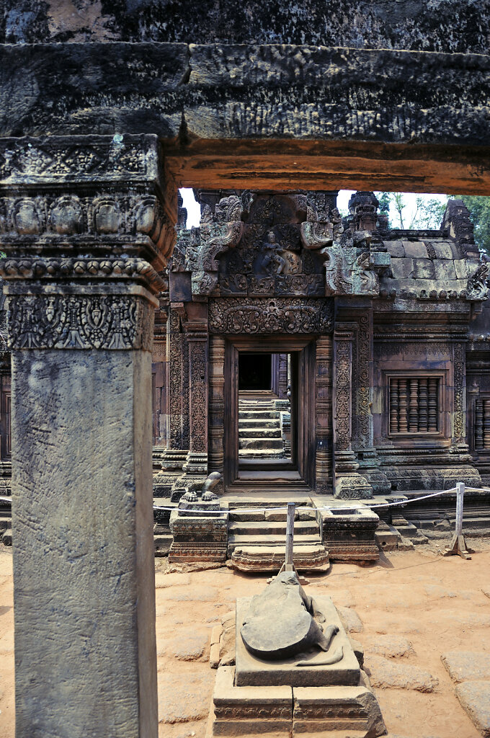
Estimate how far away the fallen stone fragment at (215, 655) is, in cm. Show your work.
Opposite edges: (215, 643), (214, 668)
Physical size ≈ 25.0 cm
Apparent size = √((215 − 214)² + (668 − 643)²) = 25 px
Focal length ≈ 490 px
Depth = focal length × physical size ÷ apparent size = 490 × 25.0 ÷ 25 = 490.0 cm
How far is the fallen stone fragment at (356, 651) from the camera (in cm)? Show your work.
Opposite edges: (350, 638), (362, 668)
Physical size ≈ 30.5 cm
Apparent size = √((362 − 350)² + (668 − 638)²) = 32 px
Depth = focal length × physical size ÷ apparent size = 490 × 30.5 ÷ 32 = 467.0 cm
